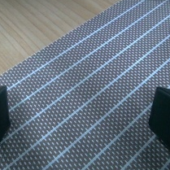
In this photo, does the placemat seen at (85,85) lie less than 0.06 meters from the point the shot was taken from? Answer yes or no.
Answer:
no
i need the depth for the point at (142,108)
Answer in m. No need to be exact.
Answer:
0.11
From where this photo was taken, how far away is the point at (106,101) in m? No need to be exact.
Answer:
0.11
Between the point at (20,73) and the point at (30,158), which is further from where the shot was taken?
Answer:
point at (20,73)
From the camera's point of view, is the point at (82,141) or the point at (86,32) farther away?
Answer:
point at (86,32)
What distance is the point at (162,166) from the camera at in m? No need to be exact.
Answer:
0.10
